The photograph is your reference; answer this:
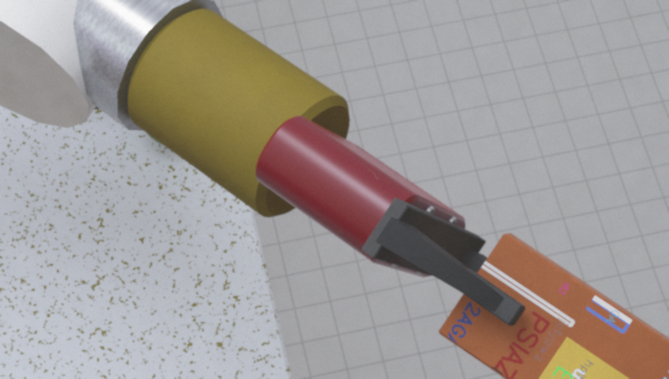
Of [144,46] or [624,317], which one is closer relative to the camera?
[624,317]

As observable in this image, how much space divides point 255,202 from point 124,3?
0.326 ft

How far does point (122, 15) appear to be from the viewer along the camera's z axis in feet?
1.901

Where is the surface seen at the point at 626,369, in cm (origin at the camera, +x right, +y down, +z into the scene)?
(10.2, 6.3, 49.8)

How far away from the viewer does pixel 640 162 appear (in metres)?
1.826

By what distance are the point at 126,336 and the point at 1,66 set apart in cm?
25.2

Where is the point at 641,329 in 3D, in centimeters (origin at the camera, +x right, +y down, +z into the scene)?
(10.8, 4.9, 49.7)

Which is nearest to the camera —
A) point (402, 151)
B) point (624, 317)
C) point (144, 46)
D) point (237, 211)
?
point (624, 317)

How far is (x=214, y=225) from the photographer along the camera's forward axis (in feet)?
2.799

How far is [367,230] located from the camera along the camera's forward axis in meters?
0.517

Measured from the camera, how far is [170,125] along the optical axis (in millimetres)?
576

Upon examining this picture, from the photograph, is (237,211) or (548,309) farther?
(237,211)

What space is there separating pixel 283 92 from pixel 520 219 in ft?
4.114

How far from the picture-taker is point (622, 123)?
72.85 inches

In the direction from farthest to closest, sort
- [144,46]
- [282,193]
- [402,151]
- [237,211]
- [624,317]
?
[402,151] > [237,211] > [144,46] > [282,193] > [624,317]

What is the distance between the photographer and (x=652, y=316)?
1.733 metres

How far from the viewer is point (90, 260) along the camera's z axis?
841 millimetres

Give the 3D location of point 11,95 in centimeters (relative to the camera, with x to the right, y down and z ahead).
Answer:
(-14.4, -4.2, 63.4)

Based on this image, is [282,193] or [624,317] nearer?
[624,317]

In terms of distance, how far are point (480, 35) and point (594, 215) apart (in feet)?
0.970

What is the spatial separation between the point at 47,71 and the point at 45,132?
11.49 inches

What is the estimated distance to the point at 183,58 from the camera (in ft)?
1.875

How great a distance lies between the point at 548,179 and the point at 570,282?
132.5 centimetres
